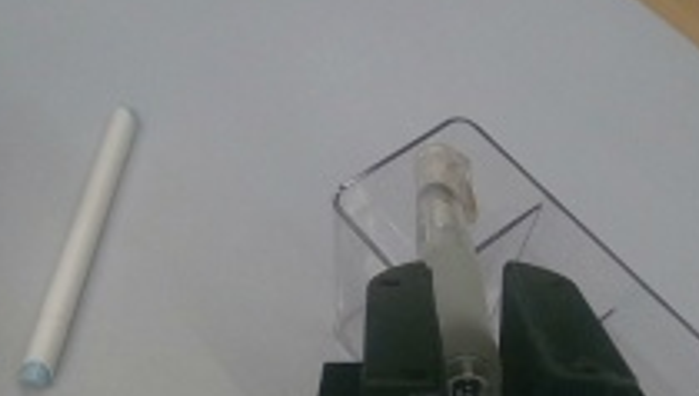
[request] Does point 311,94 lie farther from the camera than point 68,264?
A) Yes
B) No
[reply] A) Yes
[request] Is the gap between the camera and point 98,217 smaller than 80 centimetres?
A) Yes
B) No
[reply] A) Yes
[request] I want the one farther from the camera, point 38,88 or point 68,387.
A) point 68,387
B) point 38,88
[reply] B) point 38,88
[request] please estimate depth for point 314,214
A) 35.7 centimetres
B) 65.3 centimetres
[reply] A) 35.7 centimetres
